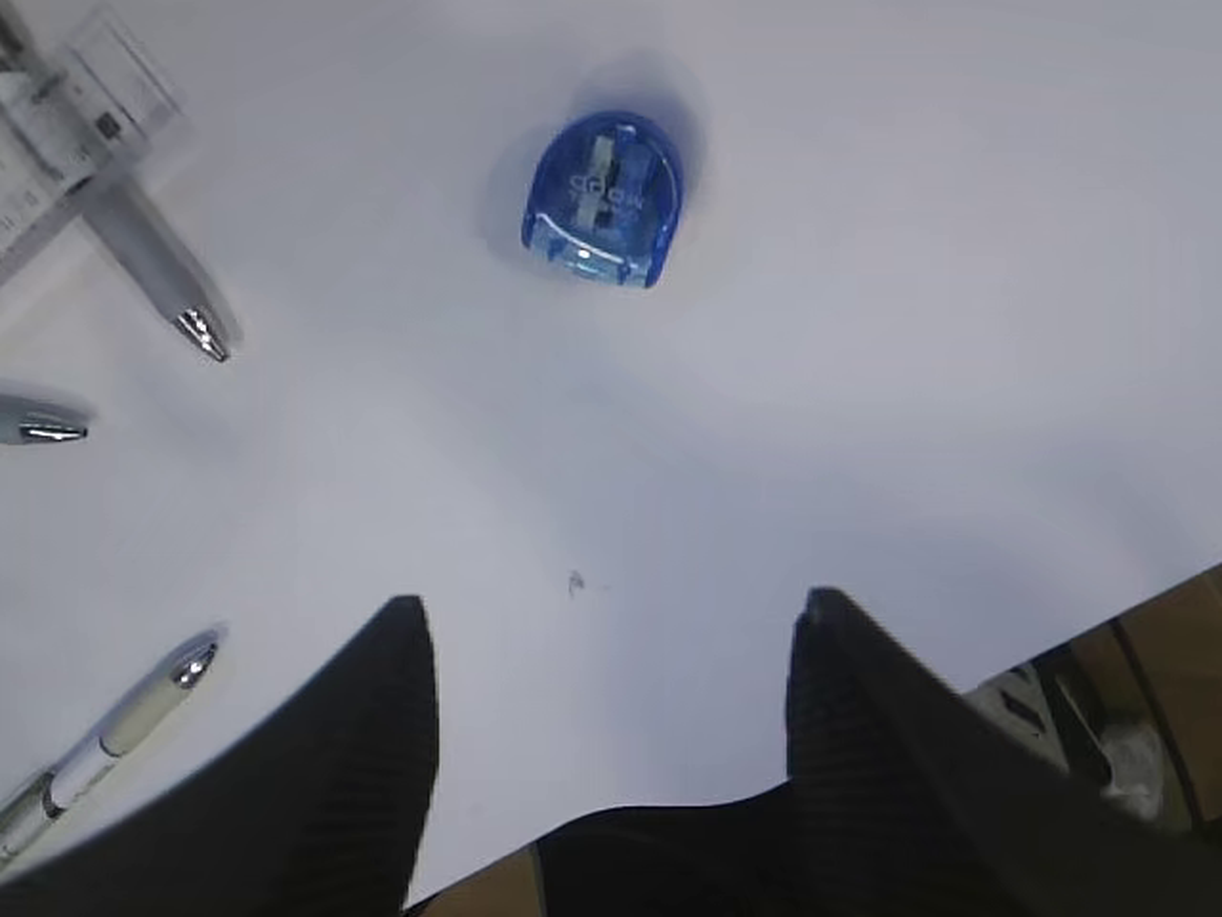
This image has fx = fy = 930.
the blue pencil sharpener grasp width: 37 millimeters
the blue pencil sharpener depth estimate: 222 millimeters
